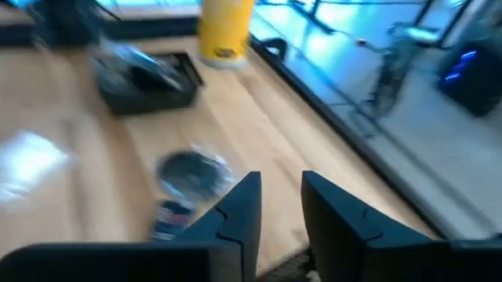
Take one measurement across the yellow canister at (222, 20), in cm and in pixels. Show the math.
Real size ≈ 9.4 cm
Edges: (200, 19), (248, 22)
Apparent size = √((248 - 200)² + (22 - 19)²) = 48 px
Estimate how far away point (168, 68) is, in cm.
49.9
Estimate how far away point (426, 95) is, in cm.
248.2
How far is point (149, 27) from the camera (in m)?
0.637
